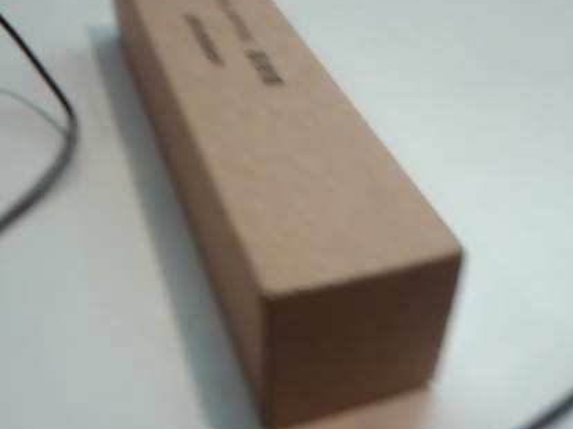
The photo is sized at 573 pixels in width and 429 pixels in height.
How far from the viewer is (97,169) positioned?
31.6 centimetres

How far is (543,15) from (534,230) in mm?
270

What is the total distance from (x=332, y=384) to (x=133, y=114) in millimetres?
209

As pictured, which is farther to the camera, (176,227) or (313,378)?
(176,227)

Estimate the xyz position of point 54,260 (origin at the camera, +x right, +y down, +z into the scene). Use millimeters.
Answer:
(-97, 20, 269)

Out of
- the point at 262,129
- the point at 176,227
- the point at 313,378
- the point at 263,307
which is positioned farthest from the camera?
the point at 176,227

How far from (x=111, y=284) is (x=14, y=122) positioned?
0.429 feet

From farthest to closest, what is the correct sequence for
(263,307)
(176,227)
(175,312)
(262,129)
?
1. (176,227)
2. (175,312)
3. (262,129)
4. (263,307)

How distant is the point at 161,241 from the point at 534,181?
0.650ft

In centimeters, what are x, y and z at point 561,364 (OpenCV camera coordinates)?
(10.9, 5.9, 24.3)

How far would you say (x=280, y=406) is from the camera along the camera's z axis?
20.5 cm

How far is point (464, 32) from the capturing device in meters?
0.465

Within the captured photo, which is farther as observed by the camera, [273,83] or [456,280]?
[273,83]

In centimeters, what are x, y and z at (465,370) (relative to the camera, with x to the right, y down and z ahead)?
(6.9, 6.0, 23.8)

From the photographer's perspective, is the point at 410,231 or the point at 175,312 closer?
the point at 410,231

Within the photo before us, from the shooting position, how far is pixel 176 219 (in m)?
0.292

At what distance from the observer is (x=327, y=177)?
8.32 inches

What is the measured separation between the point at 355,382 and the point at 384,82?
23.9 cm

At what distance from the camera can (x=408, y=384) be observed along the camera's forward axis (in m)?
0.225

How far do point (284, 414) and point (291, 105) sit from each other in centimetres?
11.4

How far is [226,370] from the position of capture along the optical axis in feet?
0.764

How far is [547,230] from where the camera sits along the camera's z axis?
0.303m

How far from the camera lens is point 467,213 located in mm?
309
